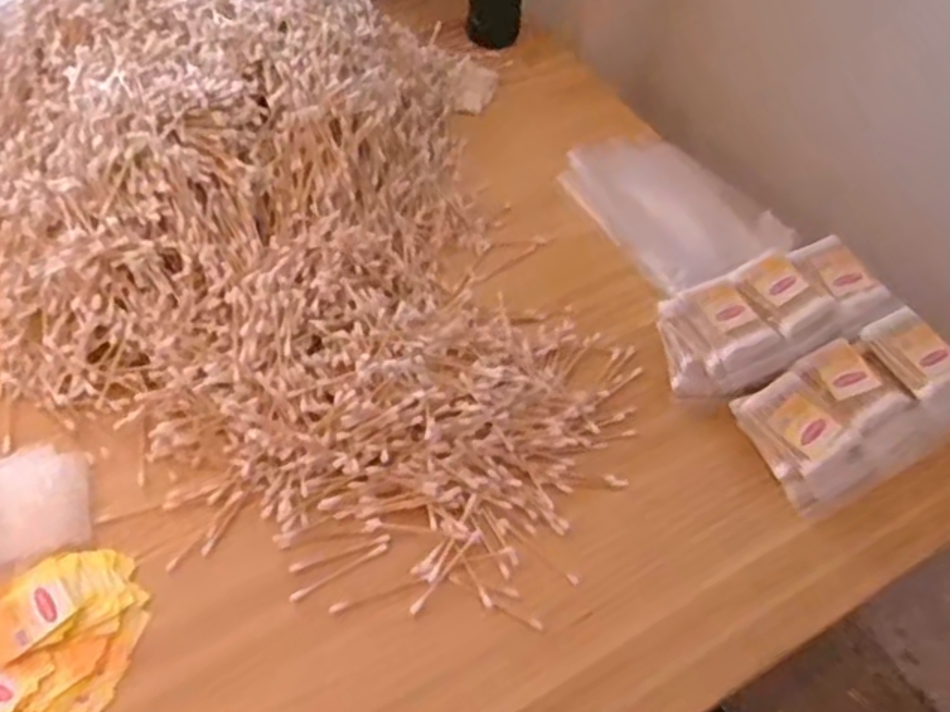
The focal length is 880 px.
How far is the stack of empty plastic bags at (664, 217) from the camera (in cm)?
78.3
